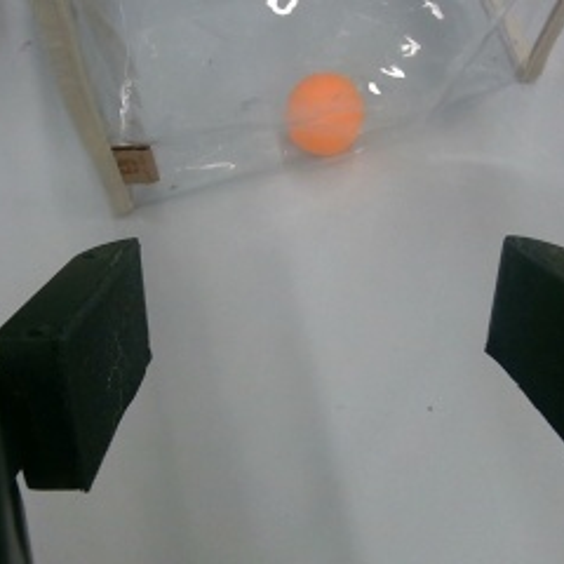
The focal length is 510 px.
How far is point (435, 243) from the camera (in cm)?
27.6
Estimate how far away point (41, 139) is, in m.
0.29
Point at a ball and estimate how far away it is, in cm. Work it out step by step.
Location: (325, 113)
Edge pixels: (287, 115), (363, 115)
Size in pixels = 363 - 287 = 76 px
True size ≈ 4.2 cm
Distance = focal length · true size / size in pixels = 510 · 4.2 / 76 = 28.2 cm
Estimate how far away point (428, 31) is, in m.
0.29
